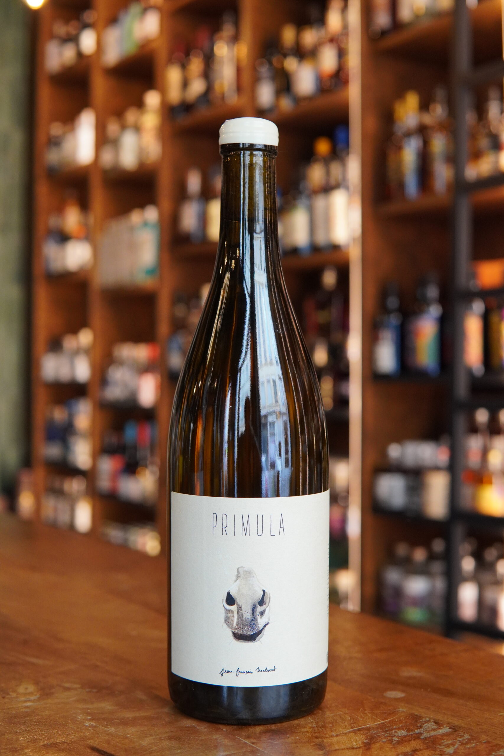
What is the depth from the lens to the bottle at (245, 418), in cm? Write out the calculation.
Edges: (249, 116), (245, 723)
True size parallel to the image plane ≈ 31.3 cm
Size in pixels = √((249 − 245)² + (723 − 116)²) = 607 px
Focal length ≈ 940 px
Depth = focal length × true size / size in pixels = 940 × 31.3 / 607 = 48.5 cm
